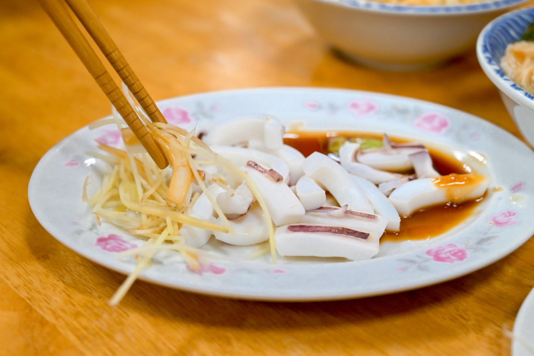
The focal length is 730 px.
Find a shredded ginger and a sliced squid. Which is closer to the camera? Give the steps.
Shredded ginger: at (162, 195), depth: about 37.9 cm
Sliced squid: at (325, 241), depth: about 34.1 cm
Depths: 34.1 < 37.9
Closer: sliced squid
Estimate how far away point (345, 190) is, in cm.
38.2
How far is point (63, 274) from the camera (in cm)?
35.2
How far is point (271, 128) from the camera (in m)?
0.409
